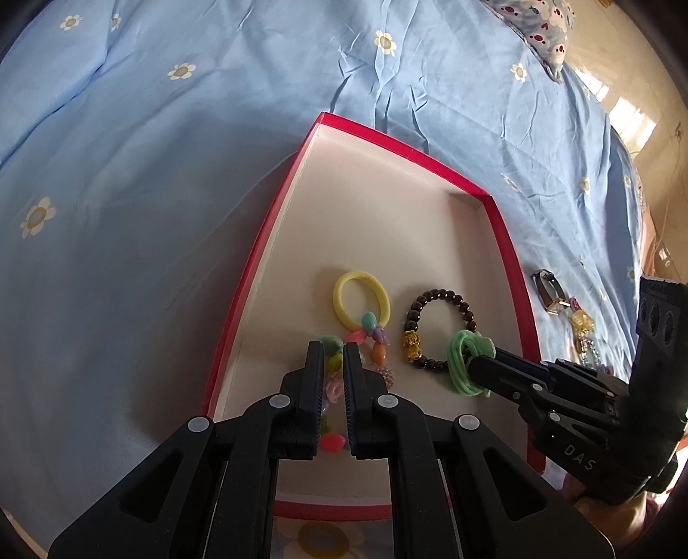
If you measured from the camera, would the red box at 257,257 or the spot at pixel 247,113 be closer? the red box at 257,257
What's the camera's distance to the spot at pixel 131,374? 0.093 metres
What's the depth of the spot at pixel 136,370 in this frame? 0.095 metres
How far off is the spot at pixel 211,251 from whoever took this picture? 0.141 metres
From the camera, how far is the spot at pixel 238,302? 0.106 metres
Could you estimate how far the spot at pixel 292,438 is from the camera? 0.067 metres
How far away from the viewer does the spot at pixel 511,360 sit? 0.139 metres
